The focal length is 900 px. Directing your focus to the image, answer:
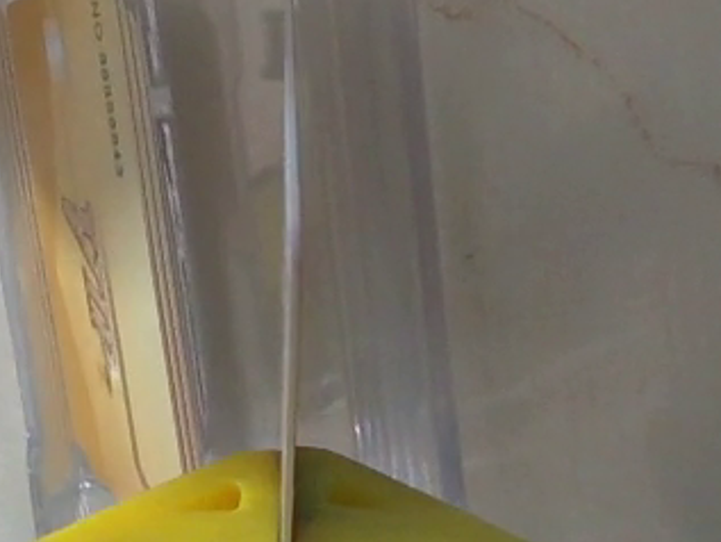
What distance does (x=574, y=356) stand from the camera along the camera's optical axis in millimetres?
168

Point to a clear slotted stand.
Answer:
[346,87]

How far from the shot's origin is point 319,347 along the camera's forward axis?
6.68 inches

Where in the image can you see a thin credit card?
[289,292]

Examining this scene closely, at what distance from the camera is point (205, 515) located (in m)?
0.077

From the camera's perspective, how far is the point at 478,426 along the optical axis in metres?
0.173

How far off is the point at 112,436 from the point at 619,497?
0.304ft

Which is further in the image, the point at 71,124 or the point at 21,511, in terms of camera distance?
the point at 21,511

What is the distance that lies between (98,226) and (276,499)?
0.234 ft

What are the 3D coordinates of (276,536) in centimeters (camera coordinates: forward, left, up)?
(7.4, 0.7, -2.1)

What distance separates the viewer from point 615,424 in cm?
17.0

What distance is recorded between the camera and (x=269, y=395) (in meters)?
0.173

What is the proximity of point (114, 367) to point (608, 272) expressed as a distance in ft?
0.285

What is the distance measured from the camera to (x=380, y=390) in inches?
6.73

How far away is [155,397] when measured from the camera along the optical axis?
5.37 inches

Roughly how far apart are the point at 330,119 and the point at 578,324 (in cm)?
5.8

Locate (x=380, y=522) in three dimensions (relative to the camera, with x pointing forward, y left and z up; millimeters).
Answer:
(78, -1, -21)

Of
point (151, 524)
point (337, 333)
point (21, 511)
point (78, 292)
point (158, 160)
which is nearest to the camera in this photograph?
point (151, 524)
